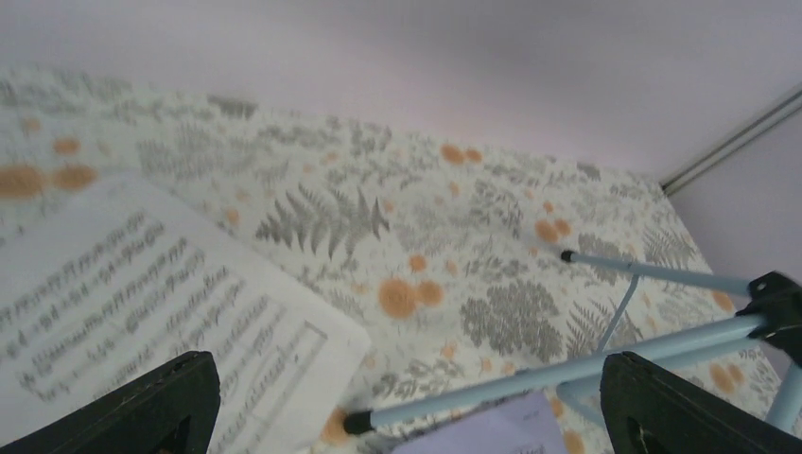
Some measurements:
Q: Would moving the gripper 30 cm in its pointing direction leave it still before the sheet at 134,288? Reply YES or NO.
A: NO
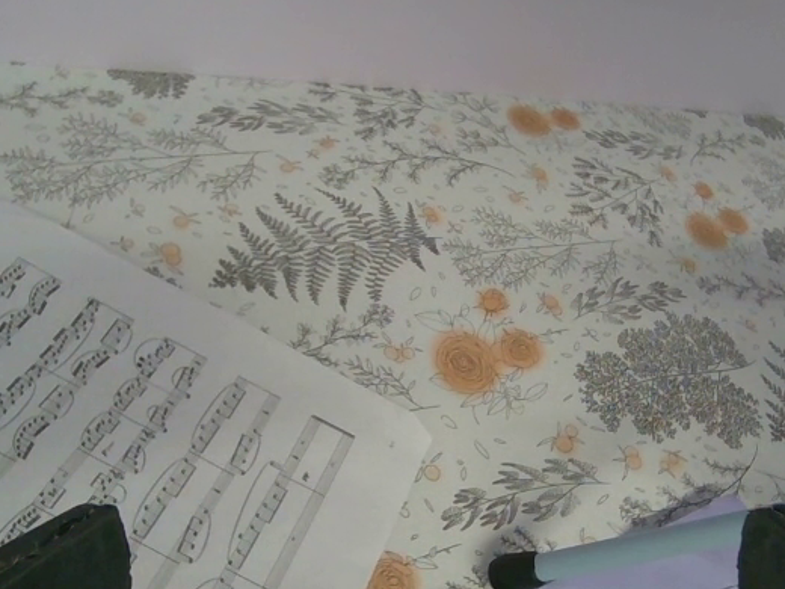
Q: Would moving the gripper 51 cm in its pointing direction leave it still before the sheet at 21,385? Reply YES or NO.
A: NO
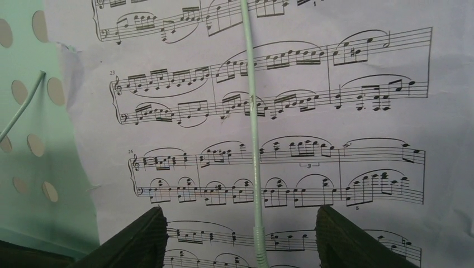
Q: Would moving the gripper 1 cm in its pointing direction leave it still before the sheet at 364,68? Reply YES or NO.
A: YES
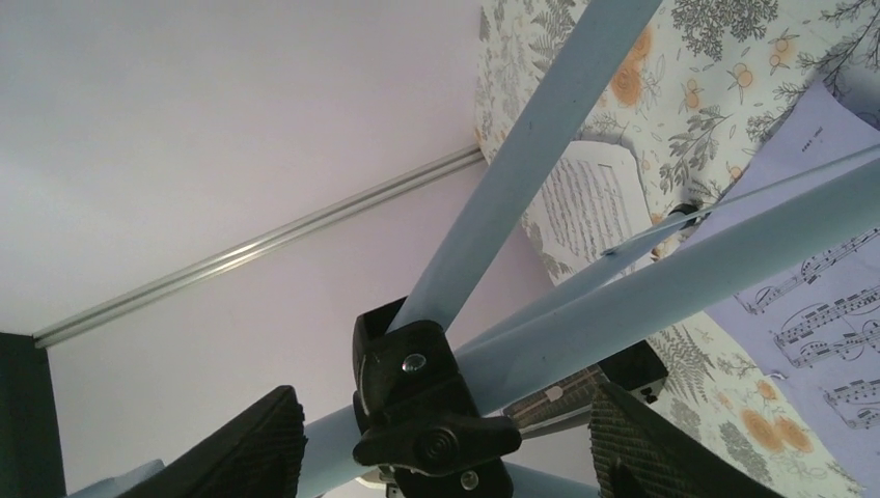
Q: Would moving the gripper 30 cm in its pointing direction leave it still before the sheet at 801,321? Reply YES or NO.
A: NO
